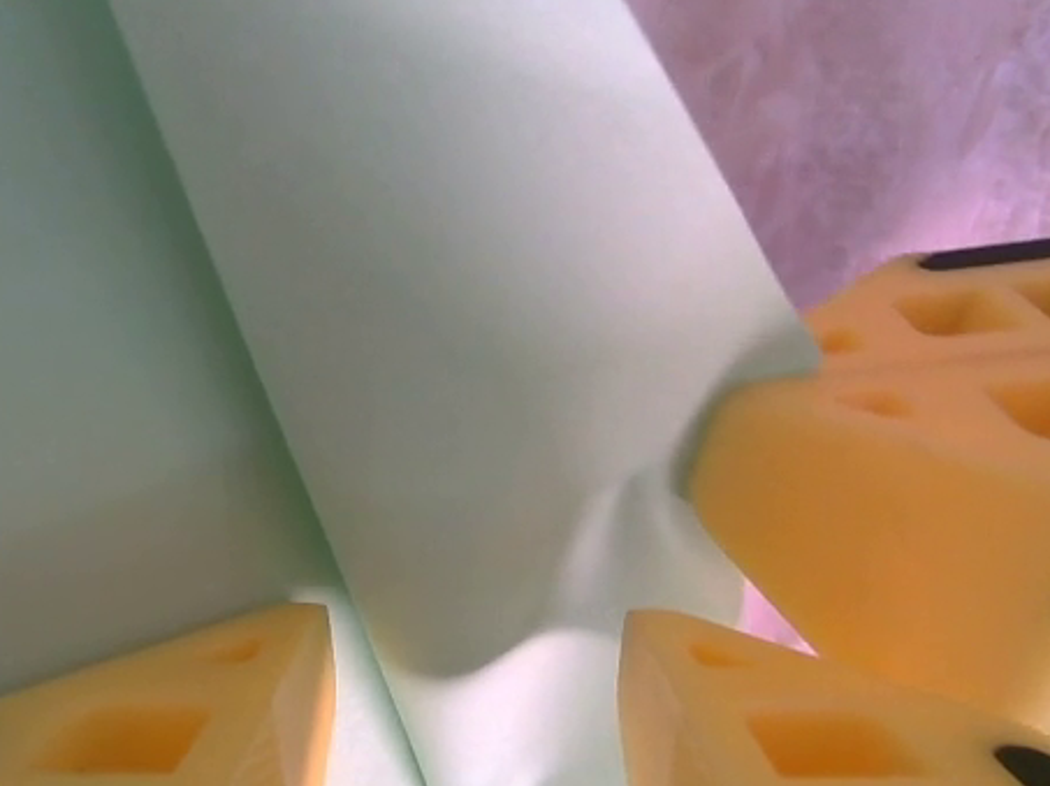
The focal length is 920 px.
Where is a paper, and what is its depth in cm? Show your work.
Pixel: (497, 279)
Endpoints: (249, 335), (705, 151)
Size in the image = sqrt((705 - 249)^2 + (335 - 151)^2) = 492 px
Physical size ≈ 4.5 cm
Distance from the camera = focal length * physical size / size in the image = 920 * 4.5 / 492 = 8.4 cm
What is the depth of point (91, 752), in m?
0.07
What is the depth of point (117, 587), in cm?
7.9
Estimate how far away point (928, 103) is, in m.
0.19
